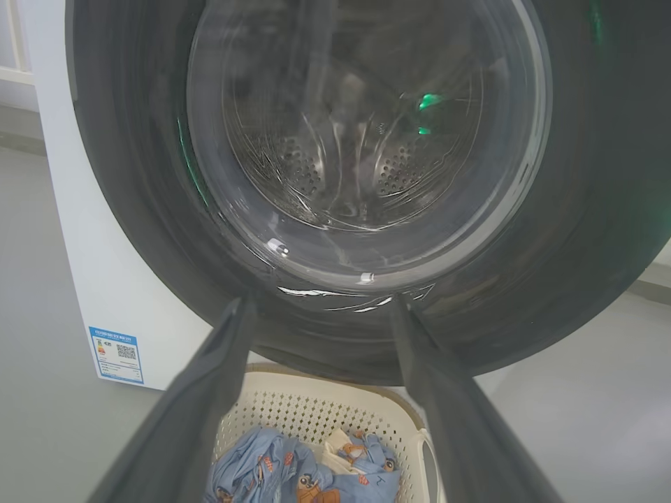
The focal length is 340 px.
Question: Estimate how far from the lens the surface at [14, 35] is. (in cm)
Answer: Approximately 109.3 cm.

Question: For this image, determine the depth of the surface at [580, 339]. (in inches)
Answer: Approximately 38.3 in.

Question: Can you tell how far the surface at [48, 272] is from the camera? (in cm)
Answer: About 73.3 cm from the camera.

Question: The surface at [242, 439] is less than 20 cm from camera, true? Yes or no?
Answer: no

